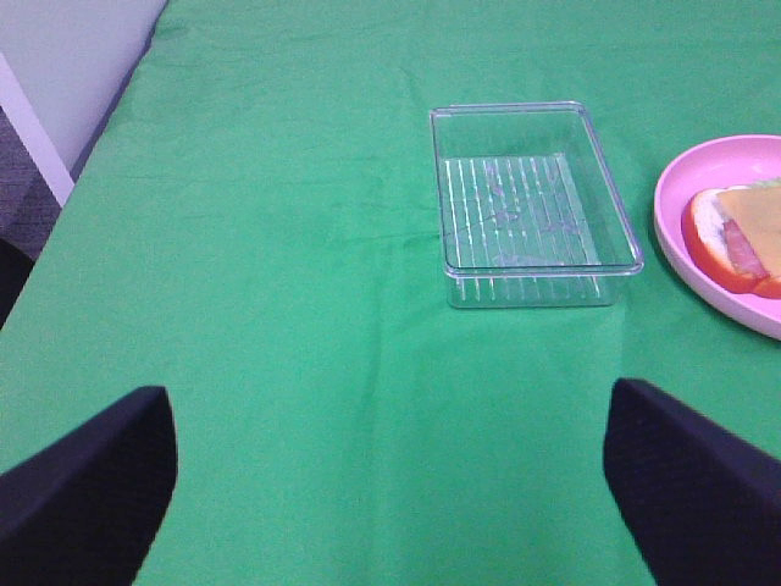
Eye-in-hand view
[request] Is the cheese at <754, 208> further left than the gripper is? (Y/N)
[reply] N
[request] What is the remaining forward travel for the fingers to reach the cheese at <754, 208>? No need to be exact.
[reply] approximately 34 cm
